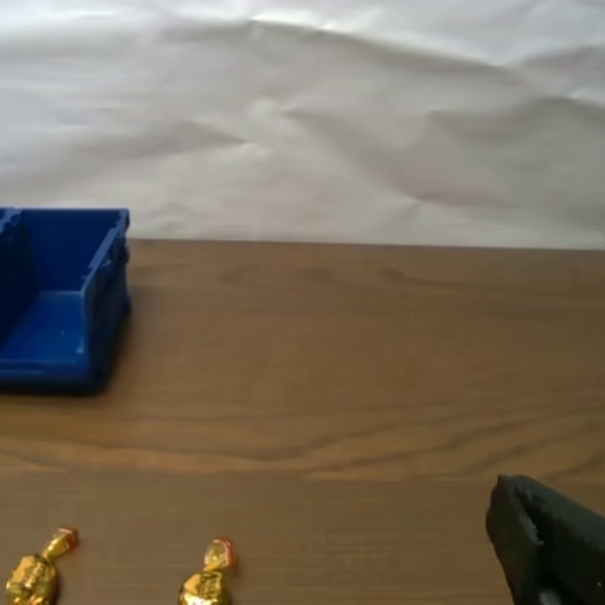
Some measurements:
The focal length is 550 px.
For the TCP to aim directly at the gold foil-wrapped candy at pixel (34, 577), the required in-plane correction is 98 mm to the left and 158 mm down.
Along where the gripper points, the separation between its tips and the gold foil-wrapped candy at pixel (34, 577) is 90 mm.
